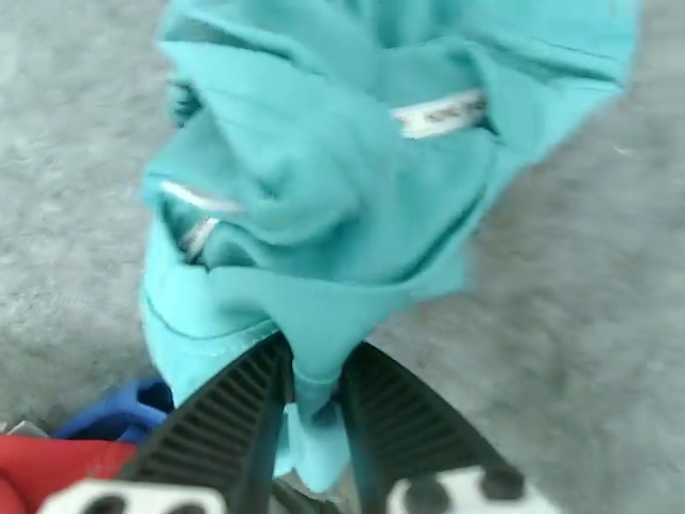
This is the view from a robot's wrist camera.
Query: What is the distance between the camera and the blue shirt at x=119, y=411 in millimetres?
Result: 198
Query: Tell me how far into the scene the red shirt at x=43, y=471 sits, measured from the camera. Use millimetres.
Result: 186
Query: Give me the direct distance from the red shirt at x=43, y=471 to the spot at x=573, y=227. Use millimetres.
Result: 225
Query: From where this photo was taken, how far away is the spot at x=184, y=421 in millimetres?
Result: 93
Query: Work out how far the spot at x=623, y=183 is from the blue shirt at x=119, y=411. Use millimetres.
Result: 216
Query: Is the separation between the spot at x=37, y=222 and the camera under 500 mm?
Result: Yes.
